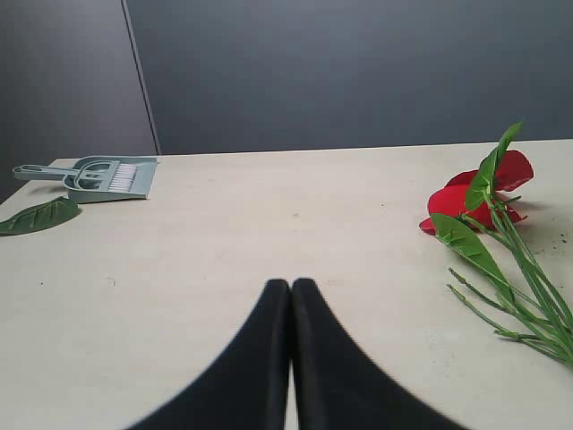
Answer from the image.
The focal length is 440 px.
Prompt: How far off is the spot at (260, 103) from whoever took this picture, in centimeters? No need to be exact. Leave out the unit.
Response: 95

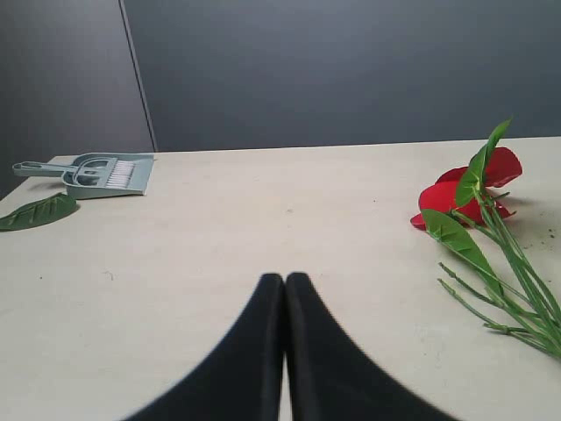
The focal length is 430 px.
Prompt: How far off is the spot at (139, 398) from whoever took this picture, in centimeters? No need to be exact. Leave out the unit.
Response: 31

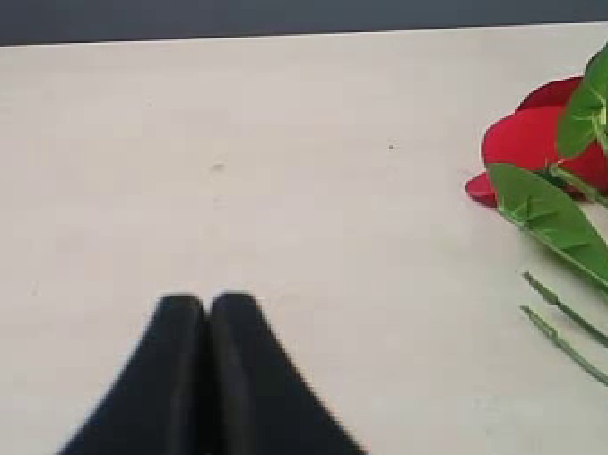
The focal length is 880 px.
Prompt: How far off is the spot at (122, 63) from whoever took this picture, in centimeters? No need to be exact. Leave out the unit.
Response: 64

